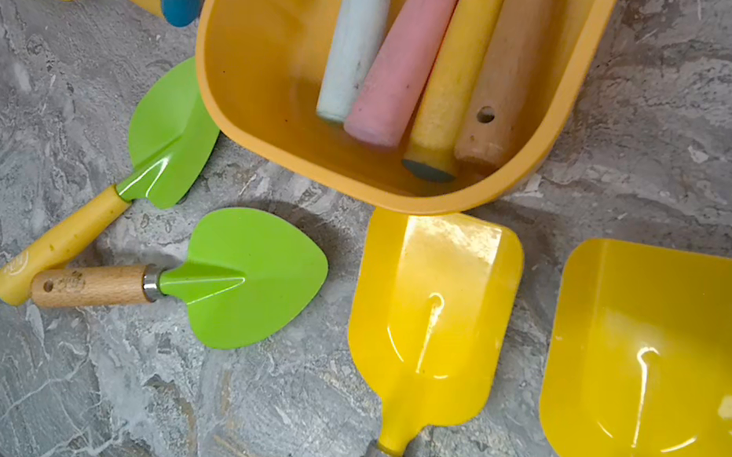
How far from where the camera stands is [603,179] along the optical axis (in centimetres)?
22.3

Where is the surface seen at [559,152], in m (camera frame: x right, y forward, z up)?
(0.082, 0.232, 0.031)

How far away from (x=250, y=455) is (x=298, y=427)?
34 mm

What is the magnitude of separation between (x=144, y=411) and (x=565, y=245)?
0.253 meters

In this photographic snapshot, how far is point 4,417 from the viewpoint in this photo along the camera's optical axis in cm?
36.7

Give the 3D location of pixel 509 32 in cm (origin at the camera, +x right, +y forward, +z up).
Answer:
(5.7, 21.4, 7.4)

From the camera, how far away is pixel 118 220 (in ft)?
1.109

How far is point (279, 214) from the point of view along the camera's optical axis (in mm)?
287

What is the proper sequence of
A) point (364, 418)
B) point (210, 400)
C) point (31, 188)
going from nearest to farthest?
1. point (364, 418)
2. point (210, 400)
3. point (31, 188)

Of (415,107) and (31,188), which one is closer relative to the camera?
(415,107)

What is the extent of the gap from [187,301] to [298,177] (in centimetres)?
9.5

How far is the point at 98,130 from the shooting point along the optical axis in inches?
13.98

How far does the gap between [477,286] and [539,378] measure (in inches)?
1.73

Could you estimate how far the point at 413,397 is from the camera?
24.1 cm

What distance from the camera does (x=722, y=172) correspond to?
20.7 centimetres

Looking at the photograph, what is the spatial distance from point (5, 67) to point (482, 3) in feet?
1.287

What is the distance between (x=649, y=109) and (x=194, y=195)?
0.240 metres

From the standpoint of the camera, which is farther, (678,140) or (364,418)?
(364,418)

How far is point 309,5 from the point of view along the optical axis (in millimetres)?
278

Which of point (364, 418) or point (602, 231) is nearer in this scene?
point (602, 231)

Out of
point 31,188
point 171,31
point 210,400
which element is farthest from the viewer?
point 31,188

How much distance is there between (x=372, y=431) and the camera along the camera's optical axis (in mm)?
253

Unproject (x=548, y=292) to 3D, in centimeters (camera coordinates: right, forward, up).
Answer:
(7.6, 22.8, -2.5)
